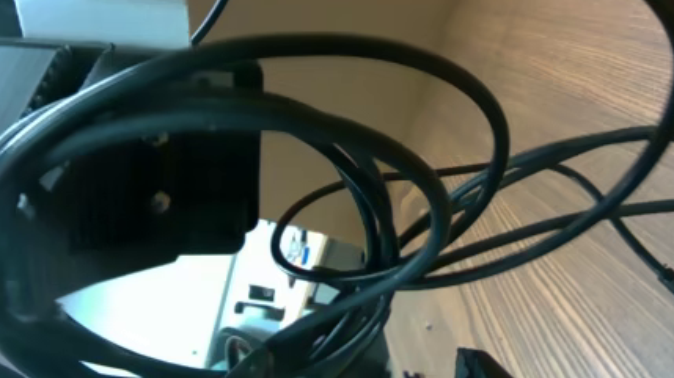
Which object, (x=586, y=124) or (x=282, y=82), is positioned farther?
(x=282, y=82)

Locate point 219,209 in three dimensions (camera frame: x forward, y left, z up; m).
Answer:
(0.175, 0.039, -0.007)

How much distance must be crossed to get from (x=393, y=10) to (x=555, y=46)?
388 millimetres

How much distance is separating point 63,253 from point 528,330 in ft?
1.19

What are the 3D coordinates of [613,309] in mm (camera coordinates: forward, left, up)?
(310, -175, -77)

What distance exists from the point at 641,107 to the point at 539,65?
163mm

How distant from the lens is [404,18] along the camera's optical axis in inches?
31.57

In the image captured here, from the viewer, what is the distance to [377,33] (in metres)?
0.81

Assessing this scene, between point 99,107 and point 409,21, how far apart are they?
2.509 ft

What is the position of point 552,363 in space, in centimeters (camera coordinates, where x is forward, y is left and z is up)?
(35.6, -15.5, -12.5)

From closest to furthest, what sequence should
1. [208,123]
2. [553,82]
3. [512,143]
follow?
[208,123] < [553,82] < [512,143]

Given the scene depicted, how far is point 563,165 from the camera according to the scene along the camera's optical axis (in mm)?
400

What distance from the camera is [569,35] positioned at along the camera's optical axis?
440 millimetres

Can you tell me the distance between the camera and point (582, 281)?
34.6cm

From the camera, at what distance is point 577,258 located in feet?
1.17

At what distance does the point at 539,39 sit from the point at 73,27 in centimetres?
45.3

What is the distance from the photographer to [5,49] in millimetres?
135

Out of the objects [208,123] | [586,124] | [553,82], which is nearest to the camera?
[208,123]

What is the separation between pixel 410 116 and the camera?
869 millimetres

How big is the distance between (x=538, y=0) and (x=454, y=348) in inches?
14.60

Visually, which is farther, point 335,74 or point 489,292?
point 335,74

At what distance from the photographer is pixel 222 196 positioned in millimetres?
175

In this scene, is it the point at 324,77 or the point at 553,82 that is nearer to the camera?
the point at 553,82
